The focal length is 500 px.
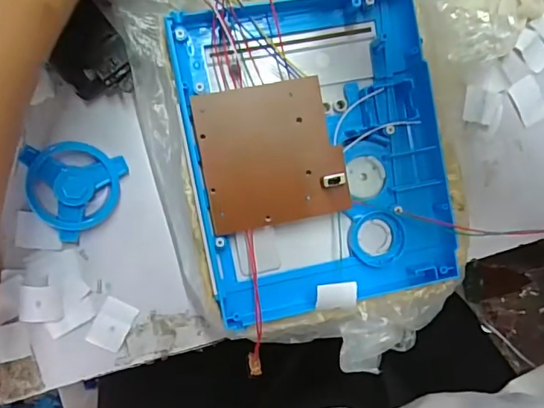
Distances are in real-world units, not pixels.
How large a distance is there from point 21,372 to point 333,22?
0.871ft

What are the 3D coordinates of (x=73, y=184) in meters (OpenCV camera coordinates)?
(-0.107, -0.011, 0.271)

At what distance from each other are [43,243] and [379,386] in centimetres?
23.4

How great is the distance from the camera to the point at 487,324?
0.959 meters

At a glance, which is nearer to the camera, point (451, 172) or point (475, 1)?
point (451, 172)

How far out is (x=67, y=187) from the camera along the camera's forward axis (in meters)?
0.269

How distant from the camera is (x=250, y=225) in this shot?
0.873ft

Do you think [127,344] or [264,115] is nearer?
[264,115]

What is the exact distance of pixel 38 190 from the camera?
0.270 meters

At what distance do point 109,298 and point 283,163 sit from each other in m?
0.130

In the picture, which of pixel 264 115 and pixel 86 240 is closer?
pixel 264 115

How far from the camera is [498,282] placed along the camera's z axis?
98.0cm

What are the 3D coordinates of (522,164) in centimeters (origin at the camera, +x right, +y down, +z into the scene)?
(16.4, -2.6, 33.0)

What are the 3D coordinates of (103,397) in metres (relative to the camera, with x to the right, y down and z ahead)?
(-0.135, 0.156, 0.405)

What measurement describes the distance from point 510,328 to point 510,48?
2.593ft

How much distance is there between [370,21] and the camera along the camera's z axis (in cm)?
27.5

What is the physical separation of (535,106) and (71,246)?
0.302 m

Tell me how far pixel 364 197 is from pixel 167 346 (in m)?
0.145

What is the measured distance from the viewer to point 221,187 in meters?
0.262

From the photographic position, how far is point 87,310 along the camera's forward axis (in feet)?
0.952

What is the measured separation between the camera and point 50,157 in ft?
0.895
